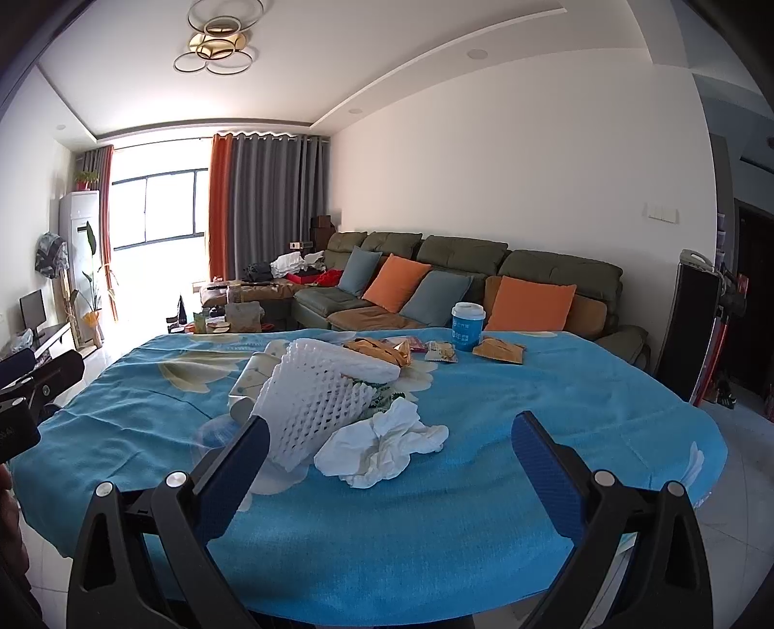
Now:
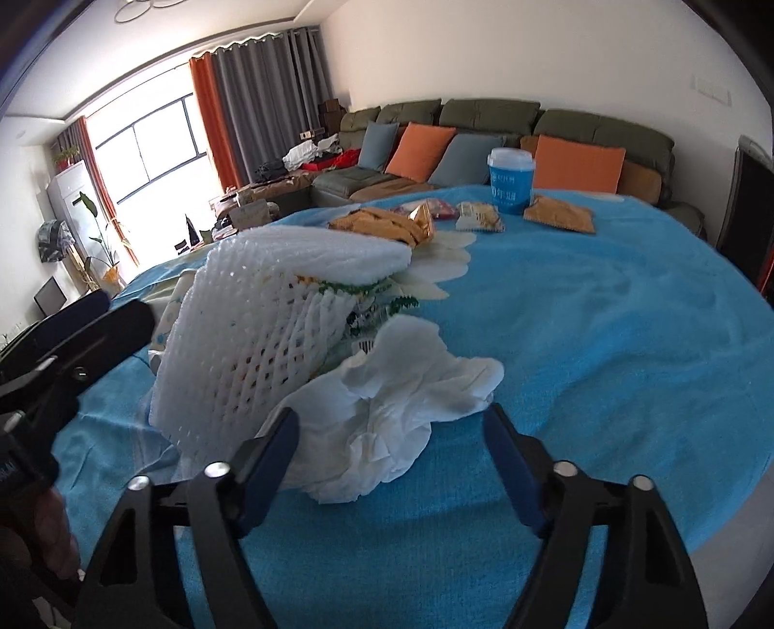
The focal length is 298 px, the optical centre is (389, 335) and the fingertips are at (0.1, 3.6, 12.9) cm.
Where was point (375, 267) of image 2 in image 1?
[386, 376]
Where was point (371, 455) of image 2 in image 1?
[382, 461]
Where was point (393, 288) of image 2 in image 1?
[390, 389]
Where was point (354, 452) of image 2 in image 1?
[372, 460]
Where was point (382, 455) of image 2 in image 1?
[388, 460]
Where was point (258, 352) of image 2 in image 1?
[321, 408]
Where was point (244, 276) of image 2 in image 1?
[314, 370]
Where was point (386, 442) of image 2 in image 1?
[391, 453]
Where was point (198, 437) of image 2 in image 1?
[279, 448]
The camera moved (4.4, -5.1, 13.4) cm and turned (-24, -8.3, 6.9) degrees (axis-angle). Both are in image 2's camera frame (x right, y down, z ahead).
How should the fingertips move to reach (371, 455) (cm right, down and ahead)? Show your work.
Match in image 1: (382, 461)
Lens distortion: small
Without the rotation = (382, 461) rotated by (24, 8.3, -6.9) degrees = (432, 327)
Shift in y = 327 - 455 = -128 px
Pixels from centre = 327 - 335 = -8 px
Depth = (focal length * move down - pixels from centre * move ahead) / shift = (298 * (-5.1) - (-8) * 13.4) / (-128) = (-1519.8 - (-107.2)) / (-128) = -1412.6 / (-128) = 11.0 cm
Right of the camera ≈ -0.7 cm
Down from the camera ≈ 4.7 cm
Offset = (right, down, depth) - fingertips = (-0.7, 4.7, 11.0) - (0.1, 3.6, 12.9) = (-0.8, 1.1, -1.9) cm
Between the fingers? yes
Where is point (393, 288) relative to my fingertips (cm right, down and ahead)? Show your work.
Match in image 1: (390, 389)
Lens distortion: small
Without the rotation = (390, 389) rotated by (24, 8.3, -6.9) degrees = (433, 259)
Shift in x = 433 - 393 = 40 px
Pixels from centre = 433 - 389 = 44 px
Depth = (focal length * move right - pixels from centre * move ahead) / shift = (298 * 4.4 - 44 * 13.4) / 40 = (1311.2 - 589.6) / 40 = 721.6 / 40 = 18.0 cm
Right of the camera = (x - centre x) * depth / focal length = (393 - 389) * 18.0 / 298 = 0.2 cm
Down from the camera = (y - centre y) * depth / focal length = (288 - 335) * 18.0 / 298 = -2.8 cm
Offset = (right, down, depth) - fingertips = (0.2, -2.8, 18.0) - (0.1, 3.6, 12.9) = (0.1, -6.4, 5.1) cm
Between the fingers? no
